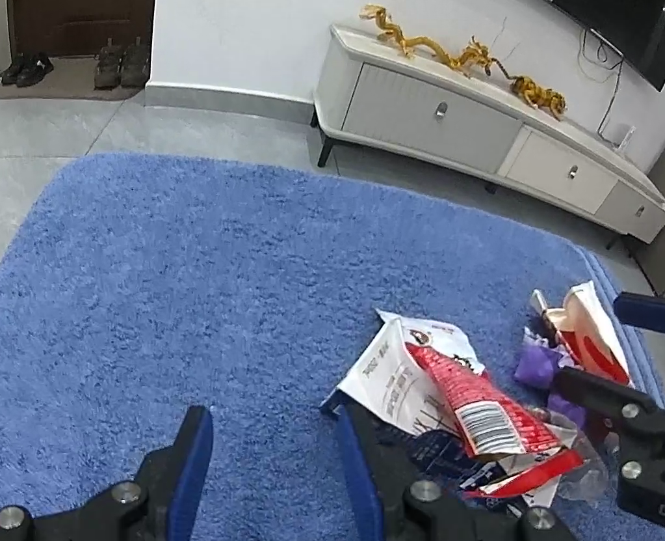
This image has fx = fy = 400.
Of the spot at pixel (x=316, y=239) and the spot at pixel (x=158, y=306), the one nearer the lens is the spot at pixel (x=158, y=306).
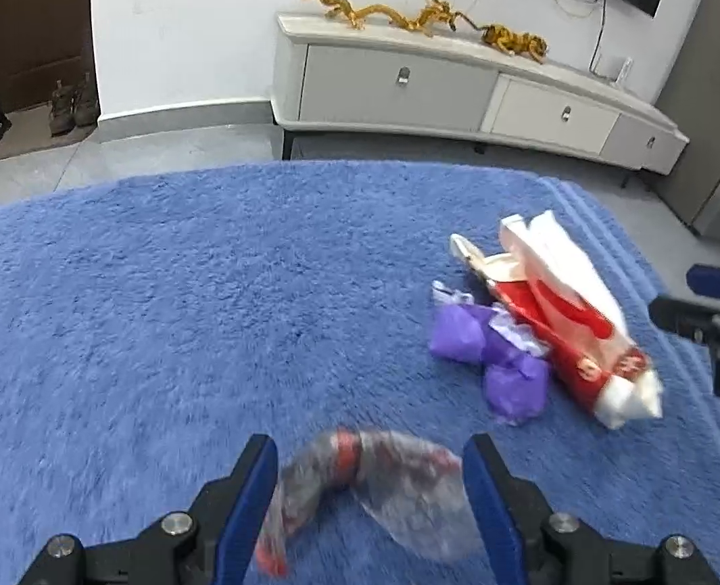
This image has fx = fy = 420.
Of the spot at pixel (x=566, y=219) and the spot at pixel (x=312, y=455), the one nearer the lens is the spot at pixel (x=312, y=455).
